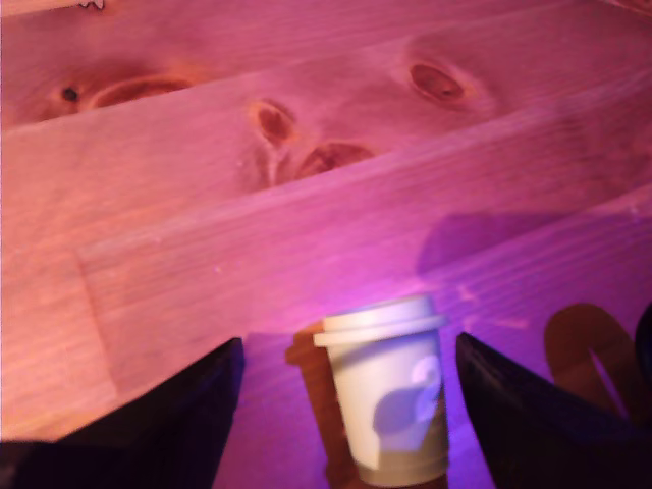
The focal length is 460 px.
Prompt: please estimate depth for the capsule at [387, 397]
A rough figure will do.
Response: 107 millimetres

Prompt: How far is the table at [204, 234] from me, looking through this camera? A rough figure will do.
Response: 146 millimetres

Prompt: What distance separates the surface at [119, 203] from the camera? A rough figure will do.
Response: 145 millimetres

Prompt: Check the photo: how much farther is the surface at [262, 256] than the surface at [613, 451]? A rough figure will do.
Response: 79 millimetres

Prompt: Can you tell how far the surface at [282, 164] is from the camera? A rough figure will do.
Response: 159 millimetres

